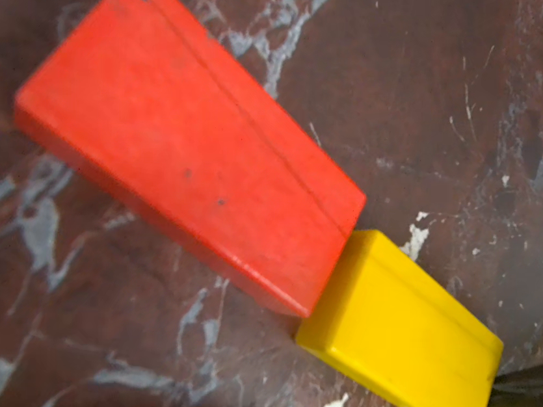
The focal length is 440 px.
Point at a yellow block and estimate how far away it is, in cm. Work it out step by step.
Pixel: (389, 328)
Endpoints: (379, 394), (444, 289)
Size in the image = sqrt((444 - 379)**2 + (394 - 289)**2) = 123 px
Physical size ~ 3.0 cm
Depth = focal length * physical size / size in the image = 440 * 3.0 / 123 = 10.7 cm
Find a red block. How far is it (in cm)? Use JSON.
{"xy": [138, 103], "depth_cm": 7.0}
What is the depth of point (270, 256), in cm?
8.3
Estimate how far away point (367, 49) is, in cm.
11.9
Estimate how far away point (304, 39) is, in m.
0.11
